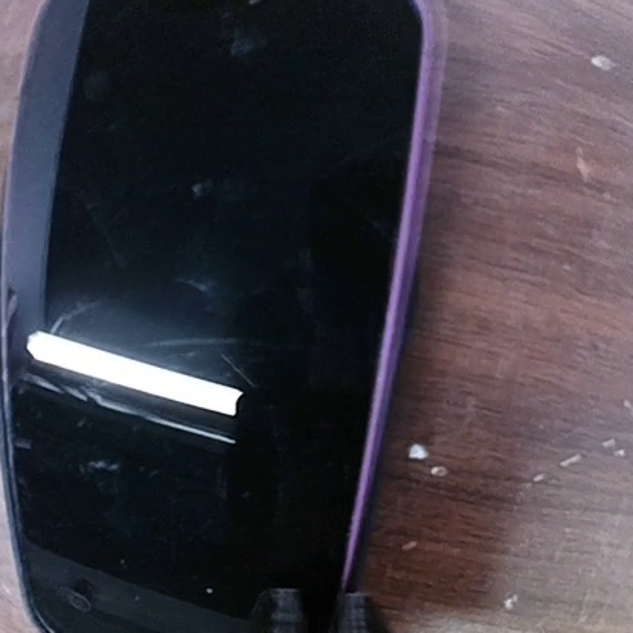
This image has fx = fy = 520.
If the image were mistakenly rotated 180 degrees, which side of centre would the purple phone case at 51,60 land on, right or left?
Right
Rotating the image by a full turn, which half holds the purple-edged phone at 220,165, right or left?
Left
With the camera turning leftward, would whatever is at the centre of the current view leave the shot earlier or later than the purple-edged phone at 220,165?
Earlier
